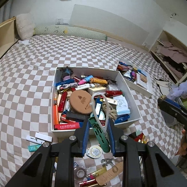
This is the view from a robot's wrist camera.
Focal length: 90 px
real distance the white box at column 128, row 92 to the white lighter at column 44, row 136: 38 centimeters.
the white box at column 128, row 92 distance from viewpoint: 36 centimeters.
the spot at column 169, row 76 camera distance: 95 centimeters.
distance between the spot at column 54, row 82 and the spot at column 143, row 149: 33 centimeters.
